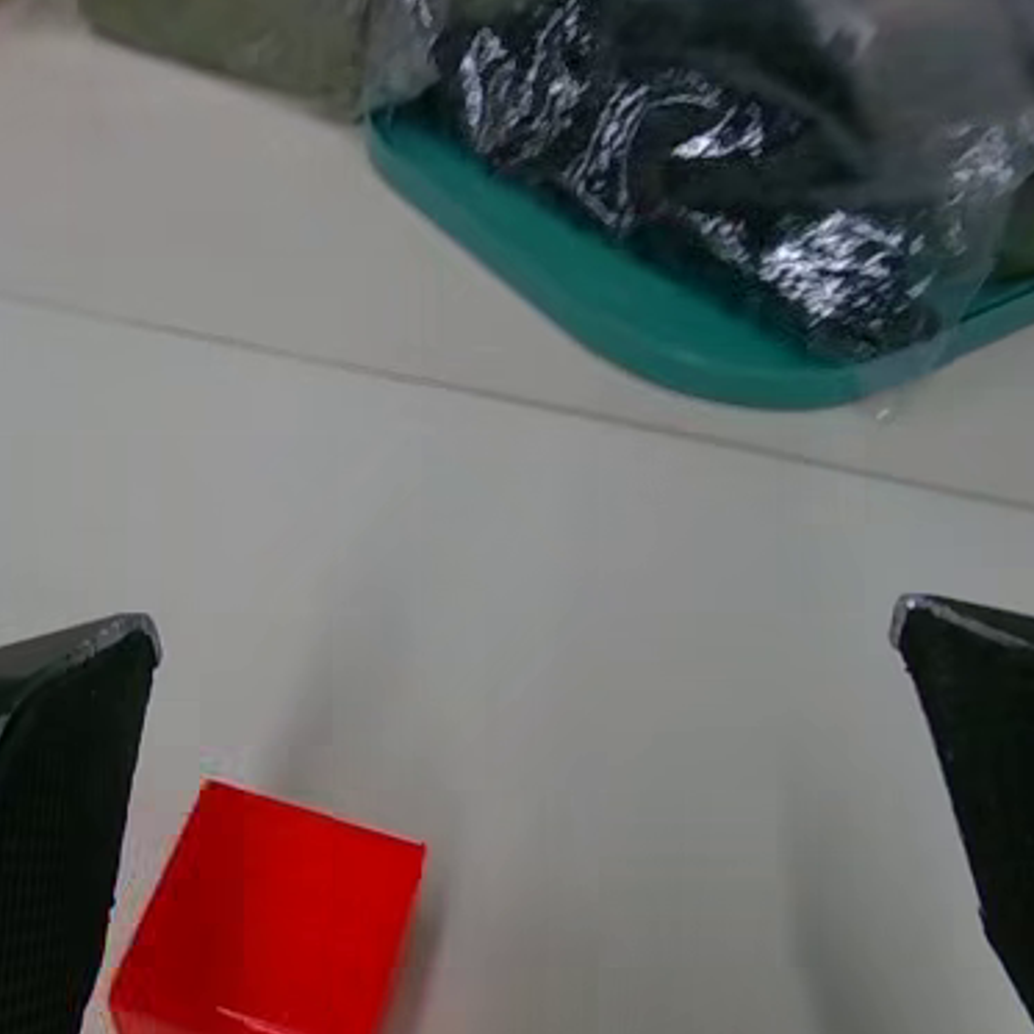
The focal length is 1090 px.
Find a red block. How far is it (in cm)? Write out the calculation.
Pixel: (270, 993)
Edges: (141, 921), (390, 997)
Span in pixels = √((390 − 141)² + (997 − 921)²) = 260 px
Physical span ≈ 2.9 cm
Distance from the camera = focal length × physical span ÷ span in pixels = 1090 × 2.9 ÷ 260 = 12.2 cm
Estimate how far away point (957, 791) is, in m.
0.095
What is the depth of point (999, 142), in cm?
29.0
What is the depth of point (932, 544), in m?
0.227
